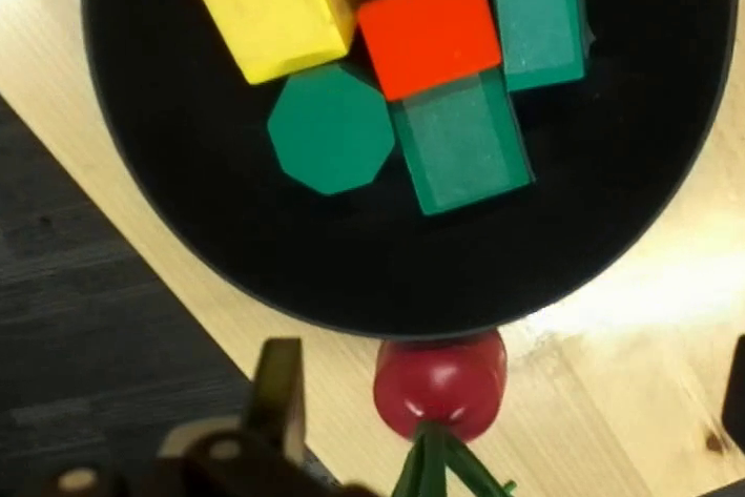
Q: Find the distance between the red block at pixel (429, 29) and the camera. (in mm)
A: Approximately 218 millimeters.
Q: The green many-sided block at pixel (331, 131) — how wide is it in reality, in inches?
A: Approximately 1.4 inches.
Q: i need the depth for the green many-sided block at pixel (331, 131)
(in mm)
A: Approximately 232 millimeters.
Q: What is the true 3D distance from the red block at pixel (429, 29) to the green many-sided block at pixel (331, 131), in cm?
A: Approximately 4.1 centimeters.
